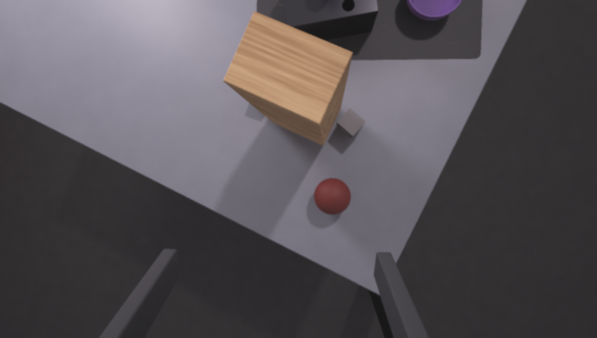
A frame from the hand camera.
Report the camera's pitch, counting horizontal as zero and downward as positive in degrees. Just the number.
84

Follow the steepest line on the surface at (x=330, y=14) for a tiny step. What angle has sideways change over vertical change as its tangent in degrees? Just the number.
90

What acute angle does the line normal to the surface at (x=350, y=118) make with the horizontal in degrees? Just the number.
90

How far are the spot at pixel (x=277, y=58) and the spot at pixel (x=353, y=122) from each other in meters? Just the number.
0.205

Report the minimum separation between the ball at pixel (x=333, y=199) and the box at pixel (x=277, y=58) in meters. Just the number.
0.053

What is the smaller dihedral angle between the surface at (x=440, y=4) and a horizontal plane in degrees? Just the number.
1

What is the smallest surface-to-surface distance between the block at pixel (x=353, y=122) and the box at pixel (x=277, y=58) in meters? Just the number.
0.005

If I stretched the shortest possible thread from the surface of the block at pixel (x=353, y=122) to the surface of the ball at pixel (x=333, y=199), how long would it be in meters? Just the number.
0.068

